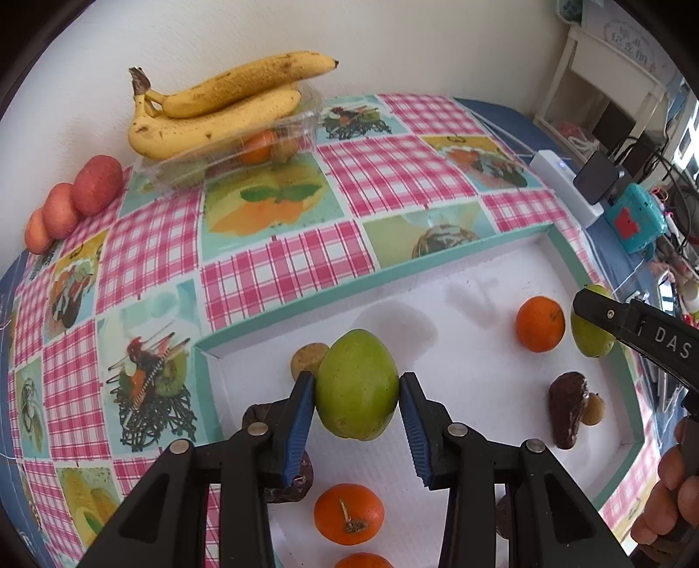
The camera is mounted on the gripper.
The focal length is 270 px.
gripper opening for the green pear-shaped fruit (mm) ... 35
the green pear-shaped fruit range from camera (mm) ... 104
